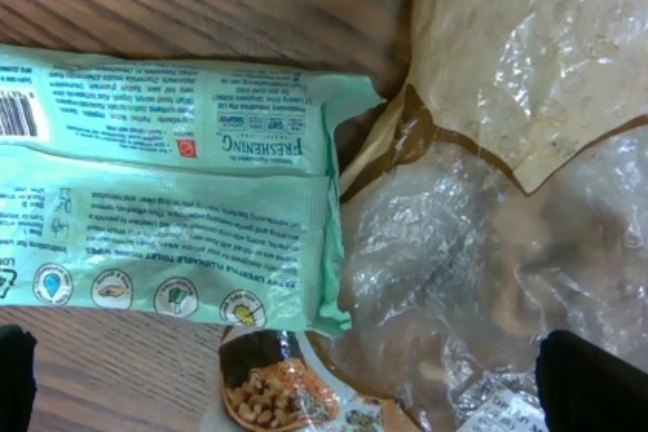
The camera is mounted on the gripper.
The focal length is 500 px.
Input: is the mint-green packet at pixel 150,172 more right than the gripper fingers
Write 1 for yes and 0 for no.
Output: 0
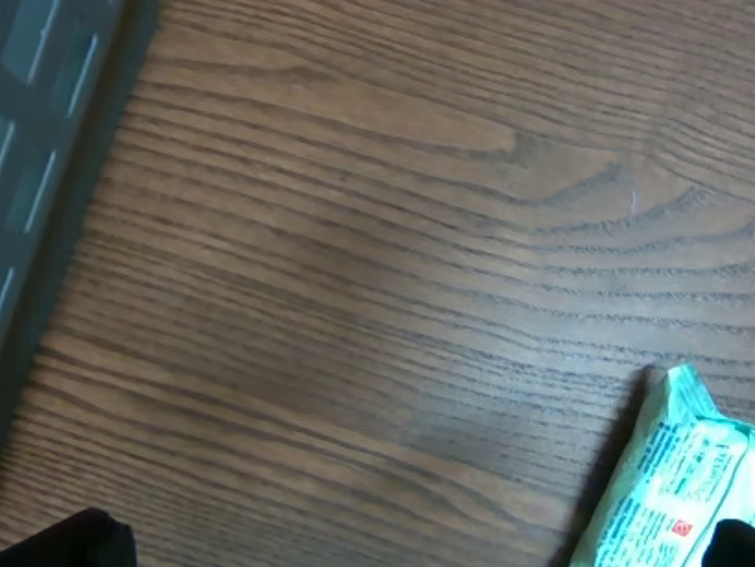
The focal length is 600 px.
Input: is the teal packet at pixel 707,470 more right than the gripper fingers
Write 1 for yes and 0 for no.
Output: 1
